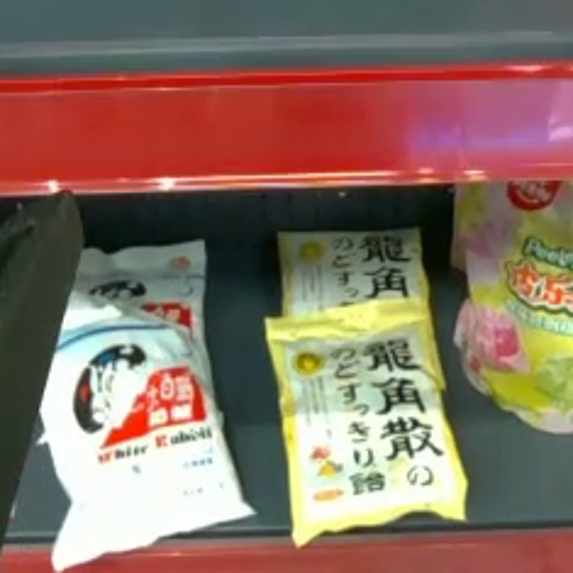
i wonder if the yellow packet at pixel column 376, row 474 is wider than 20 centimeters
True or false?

False

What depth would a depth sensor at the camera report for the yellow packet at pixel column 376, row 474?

55.2 centimeters

